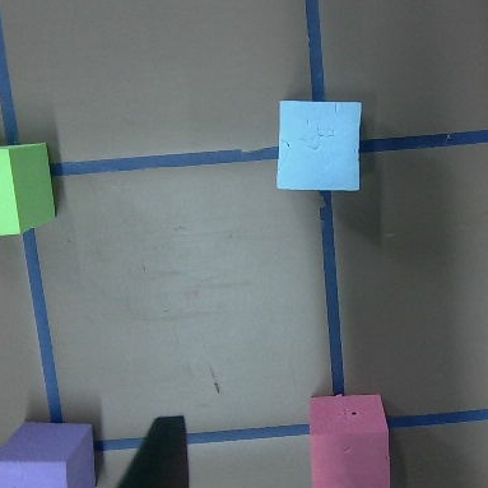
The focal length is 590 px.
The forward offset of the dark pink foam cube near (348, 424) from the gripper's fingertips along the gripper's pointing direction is two hundred eighty-nine millimetres.
